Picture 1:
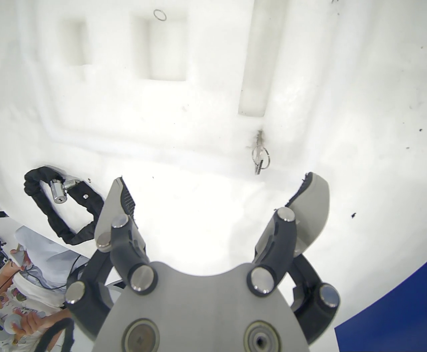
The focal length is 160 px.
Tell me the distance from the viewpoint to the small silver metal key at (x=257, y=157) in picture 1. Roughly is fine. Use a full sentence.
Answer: The range from the camera to the small silver metal key at (x=257, y=157) in picture 1 is 15cm.
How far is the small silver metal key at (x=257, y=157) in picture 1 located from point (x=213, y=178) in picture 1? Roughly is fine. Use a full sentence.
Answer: Measured in 3D, the distance from the small silver metal key at (x=257, y=157) in picture 1 to point (x=213, y=178) in picture 1 is 8cm.
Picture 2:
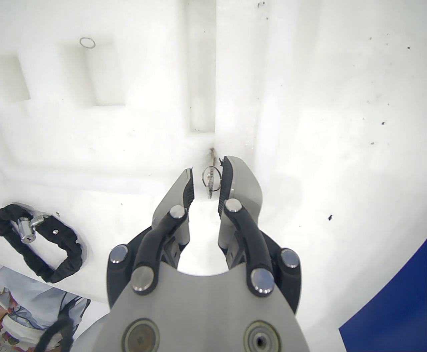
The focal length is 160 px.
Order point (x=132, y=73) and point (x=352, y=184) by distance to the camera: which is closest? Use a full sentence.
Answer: In this photo, of point (x=132, y=73) and point (x=352, y=184), the one closer to the camera is point (x=132, y=73).
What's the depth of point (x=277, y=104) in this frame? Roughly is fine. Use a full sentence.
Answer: Measured from the camera, point (x=277, y=104) is 12cm away.
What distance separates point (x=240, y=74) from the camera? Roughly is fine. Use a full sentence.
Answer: Point (x=240, y=74) lies at roughly 11cm from the camera.
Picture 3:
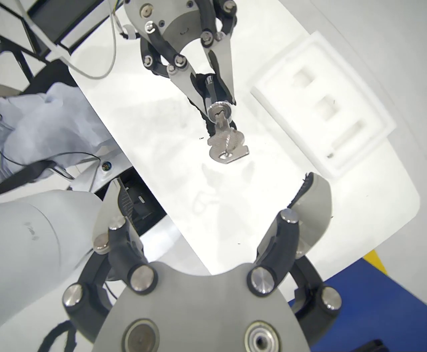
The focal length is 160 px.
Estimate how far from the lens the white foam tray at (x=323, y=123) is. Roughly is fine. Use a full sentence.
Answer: The camera depth at the white foam tray at (x=323, y=123) is 37cm.
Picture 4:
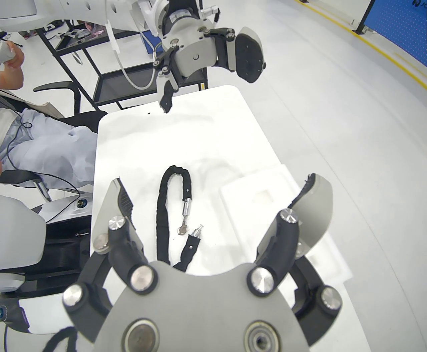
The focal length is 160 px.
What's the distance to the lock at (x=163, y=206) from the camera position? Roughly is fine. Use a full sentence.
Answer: Relative to the camera, the lock at (x=163, y=206) sits at a depth of 45cm.
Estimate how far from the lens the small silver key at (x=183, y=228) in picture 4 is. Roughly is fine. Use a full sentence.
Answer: The estimated depth of the small silver key at (x=183, y=228) in picture 4 from the camera is 43cm.
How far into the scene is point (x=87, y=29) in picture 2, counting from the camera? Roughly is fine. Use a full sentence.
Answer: The z-distance from the camera to point (x=87, y=29) in picture 2 is 11cm.
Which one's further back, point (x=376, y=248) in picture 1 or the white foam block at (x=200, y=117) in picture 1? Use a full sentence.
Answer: Of point (x=376, y=248) in picture 1 and the white foam block at (x=200, y=117) in picture 1, the more remote from the camera is point (x=376, y=248) in picture 1.
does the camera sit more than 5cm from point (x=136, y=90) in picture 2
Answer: Yes.
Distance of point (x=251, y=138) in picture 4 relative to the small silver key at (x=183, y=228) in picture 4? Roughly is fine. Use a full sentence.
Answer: As the crow flies, the small silver key at (x=183, y=228) in picture 4 to point (x=251, y=138) in picture 4 is 37cm.
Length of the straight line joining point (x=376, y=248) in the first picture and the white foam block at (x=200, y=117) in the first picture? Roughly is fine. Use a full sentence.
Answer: The estimated distance from the white foam block at (x=200, y=117) in the first picture to point (x=376, y=248) in the first picture is 28cm.
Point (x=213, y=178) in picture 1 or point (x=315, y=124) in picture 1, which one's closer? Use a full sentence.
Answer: Between point (x=315, y=124) in picture 1 and point (x=213, y=178) in picture 1, the one closer to the camera is point (x=315, y=124) in picture 1.
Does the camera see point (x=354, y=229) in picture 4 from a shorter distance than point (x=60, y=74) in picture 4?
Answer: Yes.
